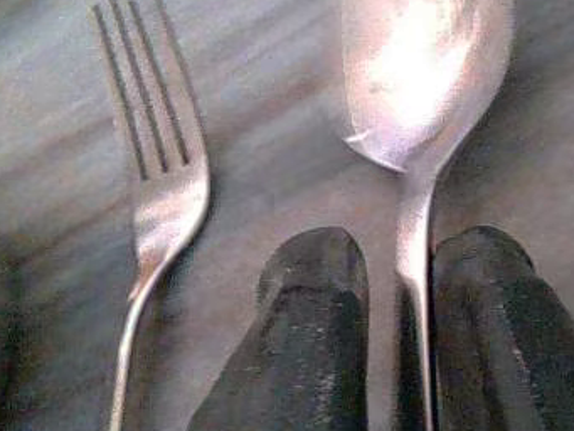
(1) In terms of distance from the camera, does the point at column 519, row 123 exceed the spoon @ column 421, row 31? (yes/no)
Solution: no
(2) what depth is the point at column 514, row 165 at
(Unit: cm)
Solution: 10.3 cm
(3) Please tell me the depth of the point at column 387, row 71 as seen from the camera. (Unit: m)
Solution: 0.129 m
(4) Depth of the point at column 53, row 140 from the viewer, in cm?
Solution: 18.7 cm
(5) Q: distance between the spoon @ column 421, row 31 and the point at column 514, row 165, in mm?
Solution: 38 mm
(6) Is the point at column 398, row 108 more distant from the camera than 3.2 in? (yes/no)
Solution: yes
